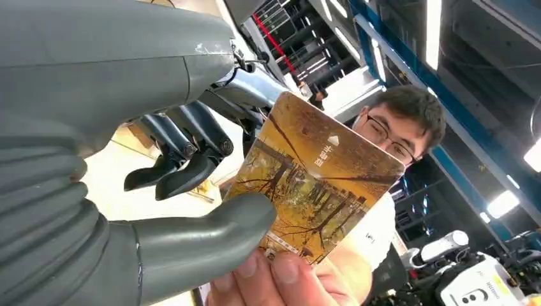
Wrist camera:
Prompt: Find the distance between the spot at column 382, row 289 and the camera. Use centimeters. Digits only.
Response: 93.9

